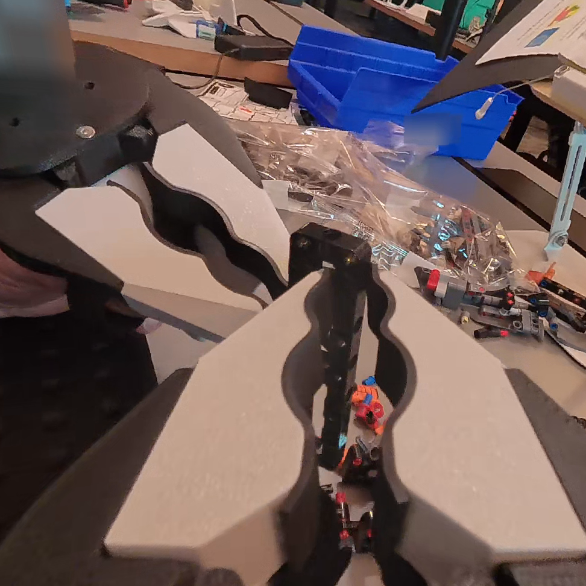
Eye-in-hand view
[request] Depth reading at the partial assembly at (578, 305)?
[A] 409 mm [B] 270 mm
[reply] A
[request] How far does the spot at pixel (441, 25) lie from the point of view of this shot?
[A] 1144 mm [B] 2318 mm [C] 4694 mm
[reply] A
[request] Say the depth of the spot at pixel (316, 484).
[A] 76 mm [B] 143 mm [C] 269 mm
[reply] A
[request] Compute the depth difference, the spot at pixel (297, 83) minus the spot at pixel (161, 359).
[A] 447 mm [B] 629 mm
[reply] A
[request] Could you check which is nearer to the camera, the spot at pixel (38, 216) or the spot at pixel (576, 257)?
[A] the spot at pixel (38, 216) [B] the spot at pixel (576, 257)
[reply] A
